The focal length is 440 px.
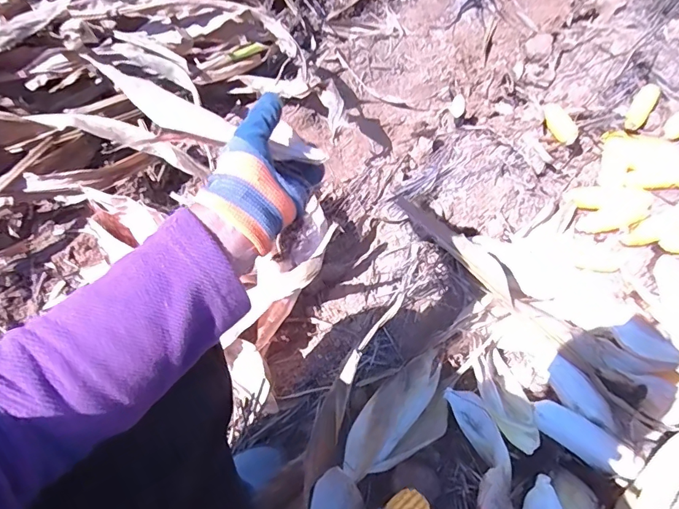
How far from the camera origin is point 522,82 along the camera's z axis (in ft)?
3.95

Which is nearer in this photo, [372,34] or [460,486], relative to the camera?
[460,486]

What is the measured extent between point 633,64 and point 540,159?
19.22 inches

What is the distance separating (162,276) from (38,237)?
700mm

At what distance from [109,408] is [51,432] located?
0.112 ft

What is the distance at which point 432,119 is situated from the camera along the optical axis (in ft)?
3.57

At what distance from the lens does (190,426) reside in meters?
0.44

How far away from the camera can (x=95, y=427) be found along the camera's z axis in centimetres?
29.8

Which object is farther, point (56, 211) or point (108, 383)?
point (56, 211)

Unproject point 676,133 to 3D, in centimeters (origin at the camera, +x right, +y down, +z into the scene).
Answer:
(87.1, -31.4, 115.3)

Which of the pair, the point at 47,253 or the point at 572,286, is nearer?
the point at 47,253

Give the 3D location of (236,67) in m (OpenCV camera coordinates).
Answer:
(-0.230, -0.418, 0.992)

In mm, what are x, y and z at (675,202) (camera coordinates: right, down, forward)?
(766, -118, 1016)

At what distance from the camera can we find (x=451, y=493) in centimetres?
70.5

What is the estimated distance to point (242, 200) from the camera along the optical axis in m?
0.33

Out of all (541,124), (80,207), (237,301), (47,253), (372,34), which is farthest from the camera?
(372,34)

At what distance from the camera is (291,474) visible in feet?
2.04

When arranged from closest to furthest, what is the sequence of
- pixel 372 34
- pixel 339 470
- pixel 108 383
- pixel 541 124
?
1. pixel 108 383
2. pixel 339 470
3. pixel 541 124
4. pixel 372 34

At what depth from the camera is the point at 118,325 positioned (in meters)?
0.29

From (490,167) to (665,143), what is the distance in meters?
0.52

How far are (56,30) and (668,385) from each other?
51.62 inches

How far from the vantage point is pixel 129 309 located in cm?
29.7

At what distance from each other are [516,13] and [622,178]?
0.62 metres
